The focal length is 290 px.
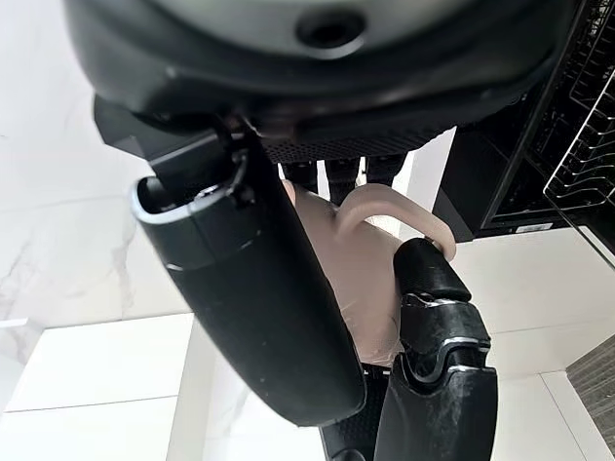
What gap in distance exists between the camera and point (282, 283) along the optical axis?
65 millimetres

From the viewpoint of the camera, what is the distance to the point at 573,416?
37.08 inches

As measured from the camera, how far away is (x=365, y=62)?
0.05m

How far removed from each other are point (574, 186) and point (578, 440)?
0.98 metres

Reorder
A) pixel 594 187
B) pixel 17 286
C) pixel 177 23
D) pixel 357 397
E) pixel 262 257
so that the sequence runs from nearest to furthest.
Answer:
pixel 177 23 < pixel 262 257 < pixel 357 397 < pixel 594 187 < pixel 17 286

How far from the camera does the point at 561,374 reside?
40.00 inches

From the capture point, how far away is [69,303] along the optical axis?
892 mm

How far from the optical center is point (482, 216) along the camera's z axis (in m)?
0.46

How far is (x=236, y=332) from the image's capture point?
67 millimetres

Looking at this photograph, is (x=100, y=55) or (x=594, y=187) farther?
(x=594, y=187)

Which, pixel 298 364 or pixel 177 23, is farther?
pixel 298 364

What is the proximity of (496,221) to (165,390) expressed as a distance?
811 mm

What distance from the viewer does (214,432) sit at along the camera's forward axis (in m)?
0.83

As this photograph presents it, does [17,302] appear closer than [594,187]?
No

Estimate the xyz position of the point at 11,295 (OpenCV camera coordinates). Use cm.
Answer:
(-88.2, 19.5, 86.2)

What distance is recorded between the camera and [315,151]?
0.08m

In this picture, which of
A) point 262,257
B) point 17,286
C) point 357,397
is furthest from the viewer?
point 17,286

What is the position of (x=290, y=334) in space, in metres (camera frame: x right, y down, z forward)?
(-0.004, 0.025, 0.069)

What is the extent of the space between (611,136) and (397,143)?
522 millimetres

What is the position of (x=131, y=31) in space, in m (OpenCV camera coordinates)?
(-0.025, -0.028, 0.043)

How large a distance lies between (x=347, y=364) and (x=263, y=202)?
0.05m

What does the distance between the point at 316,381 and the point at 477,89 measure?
0.07 meters
